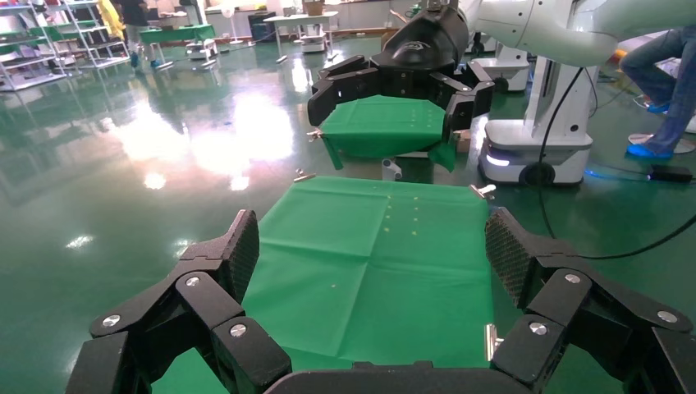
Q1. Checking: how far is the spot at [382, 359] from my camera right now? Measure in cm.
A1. about 60.7 cm

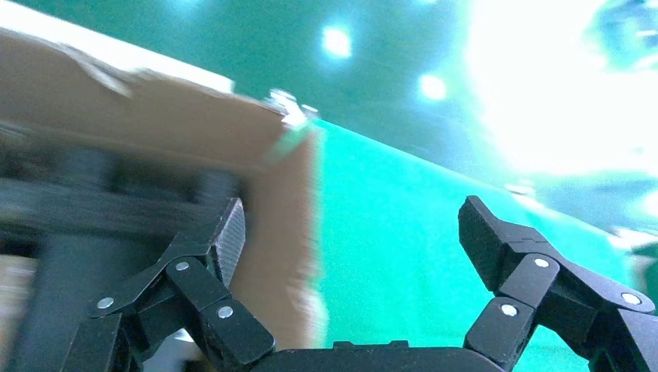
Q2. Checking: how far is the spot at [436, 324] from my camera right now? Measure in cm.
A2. about 58.0 cm

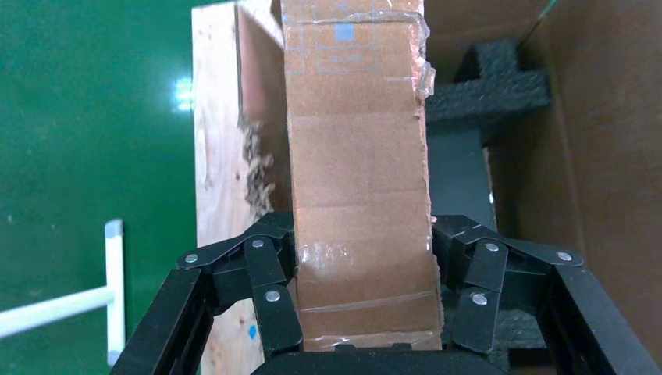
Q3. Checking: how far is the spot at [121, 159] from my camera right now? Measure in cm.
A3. about 51.5 cm

